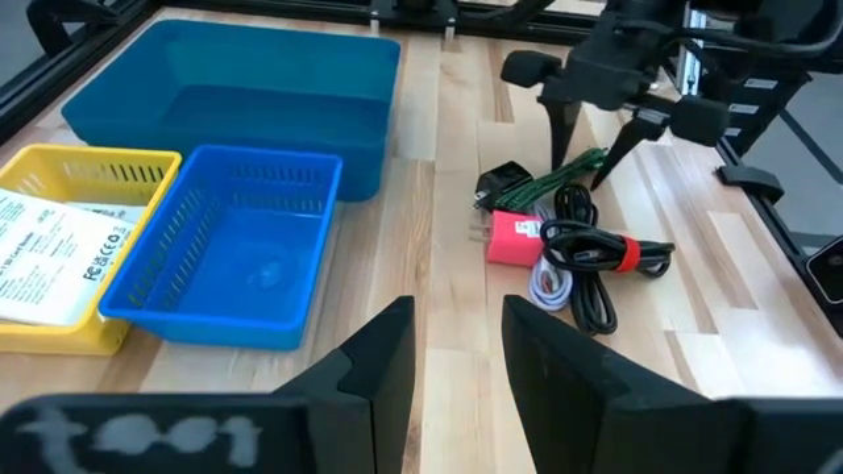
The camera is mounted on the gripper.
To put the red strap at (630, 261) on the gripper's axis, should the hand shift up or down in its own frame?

down

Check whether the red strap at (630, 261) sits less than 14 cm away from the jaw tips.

no

